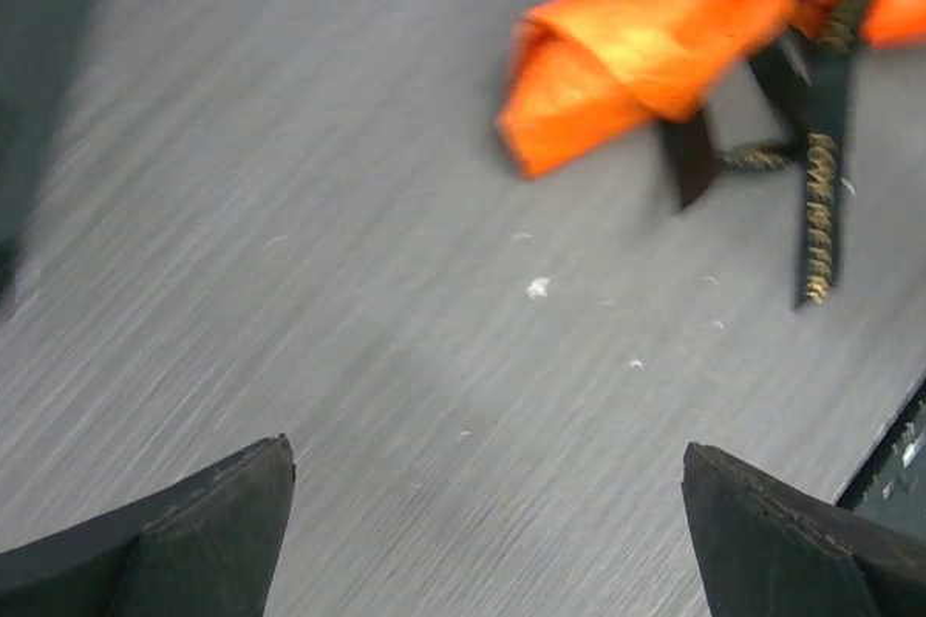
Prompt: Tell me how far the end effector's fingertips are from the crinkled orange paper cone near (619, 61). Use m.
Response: About 0.224 metres from the crinkled orange paper cone near (619, 61).

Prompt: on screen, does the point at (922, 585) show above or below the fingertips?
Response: In the photo, the point at (922, 585) is below the fingertips.

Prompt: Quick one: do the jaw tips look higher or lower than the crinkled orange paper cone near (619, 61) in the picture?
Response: The jaw tips are lower in the picture.

